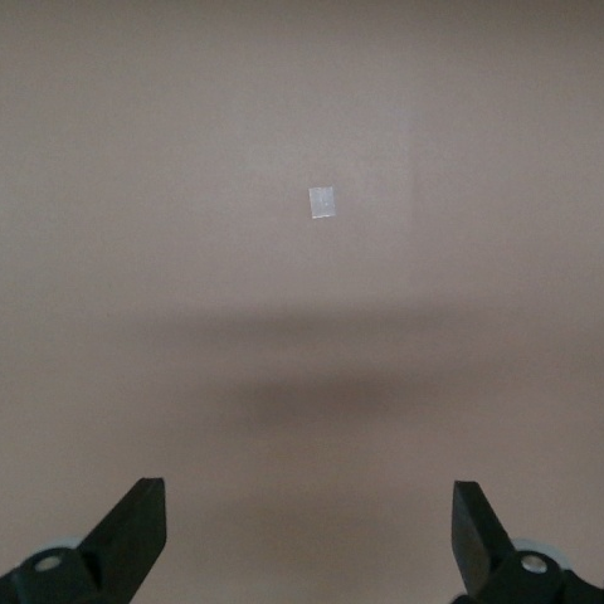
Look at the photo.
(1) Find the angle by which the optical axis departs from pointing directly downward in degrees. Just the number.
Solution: 8
